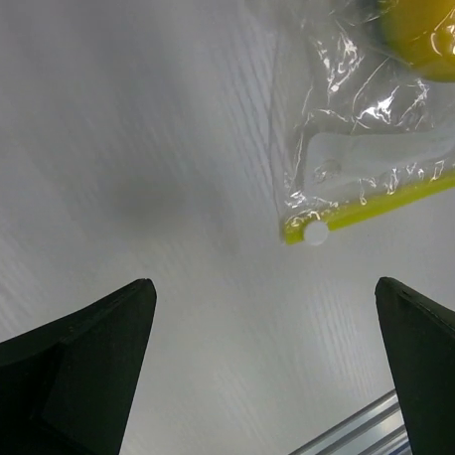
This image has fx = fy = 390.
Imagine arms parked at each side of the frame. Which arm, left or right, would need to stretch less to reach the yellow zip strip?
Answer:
Right
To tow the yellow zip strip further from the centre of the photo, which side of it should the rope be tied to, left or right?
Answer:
Right
